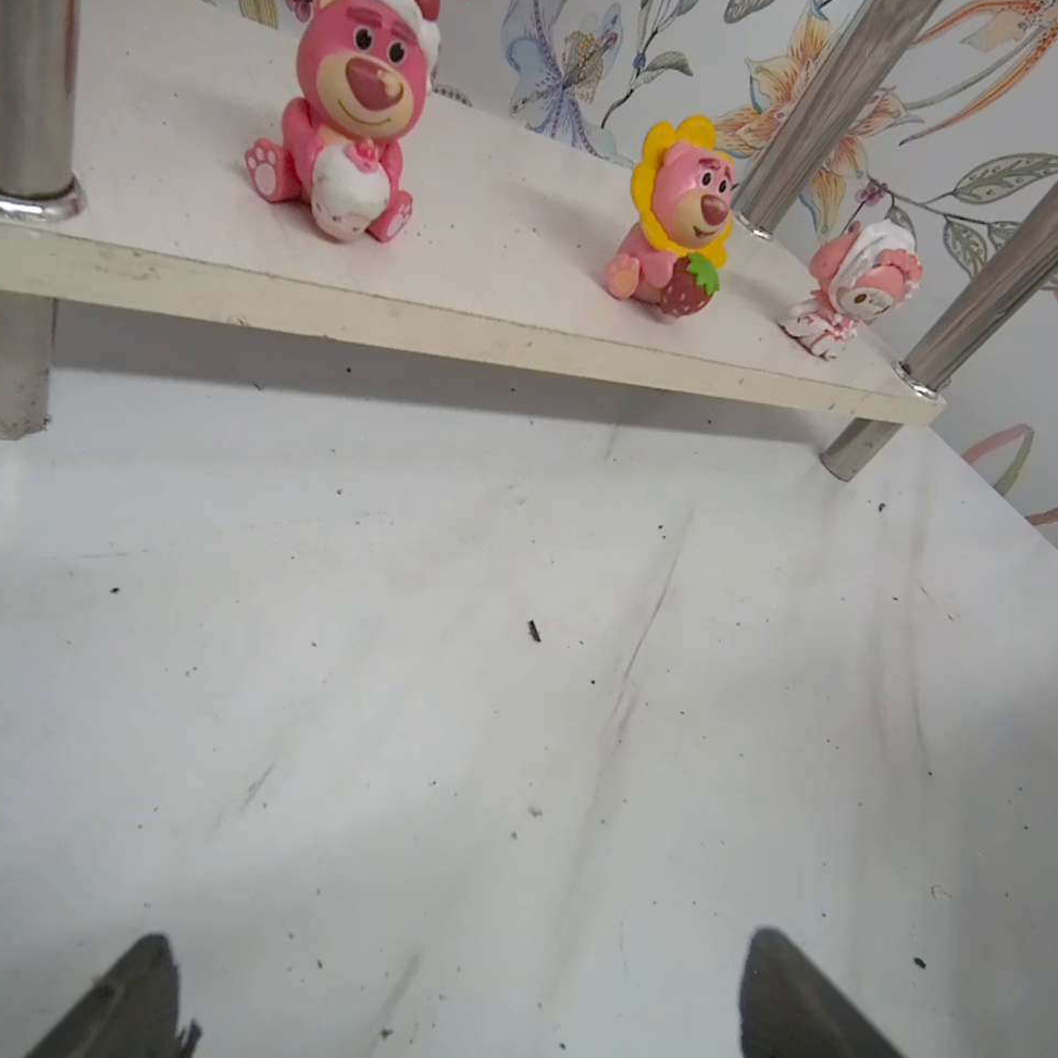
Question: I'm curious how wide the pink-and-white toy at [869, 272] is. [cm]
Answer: ~4.2 cm

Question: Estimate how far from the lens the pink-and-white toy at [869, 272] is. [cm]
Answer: ~34.4 cm

